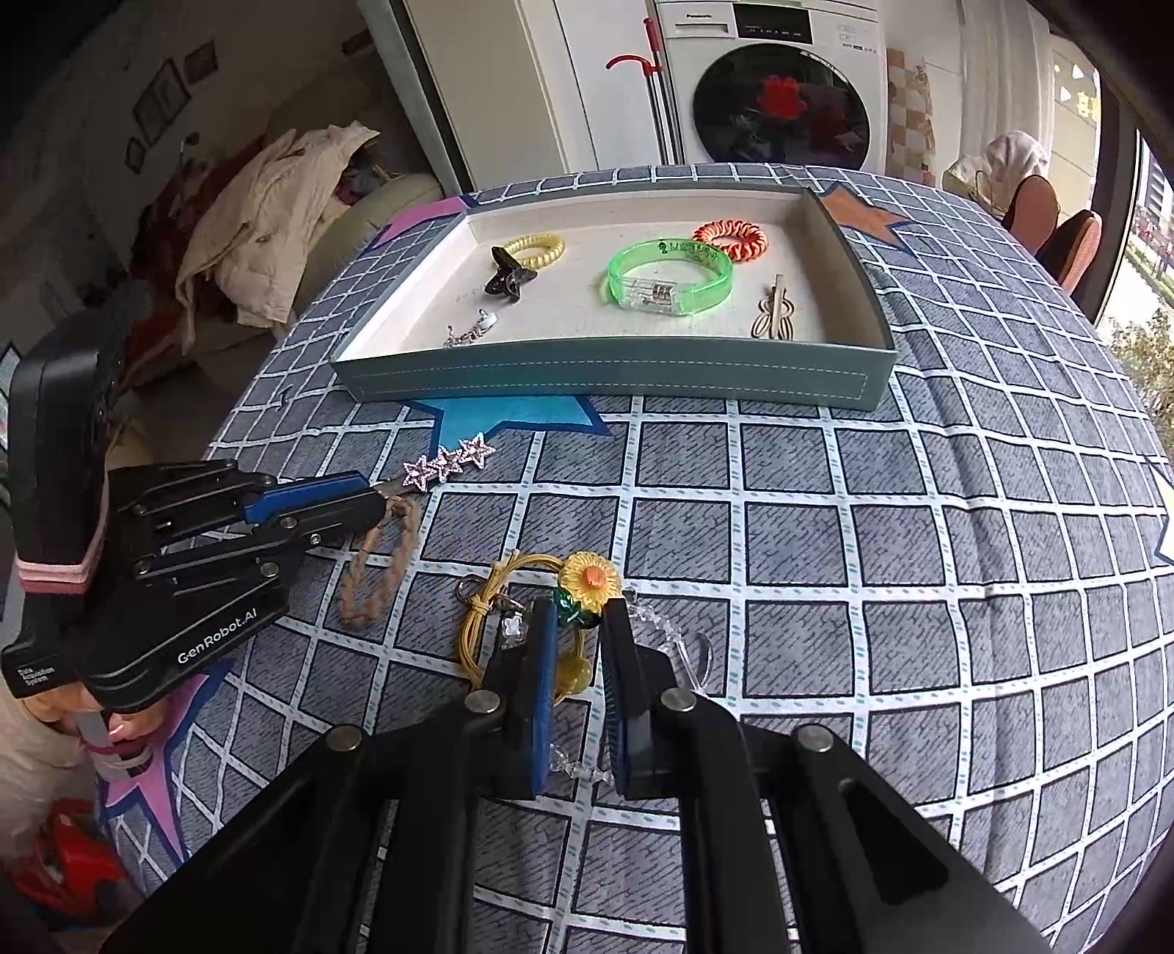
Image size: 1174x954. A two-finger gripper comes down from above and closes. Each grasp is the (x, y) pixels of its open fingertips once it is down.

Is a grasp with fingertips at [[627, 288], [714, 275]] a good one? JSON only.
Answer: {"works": false, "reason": "too_narrow"}

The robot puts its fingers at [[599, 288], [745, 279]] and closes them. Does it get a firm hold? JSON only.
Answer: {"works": true}

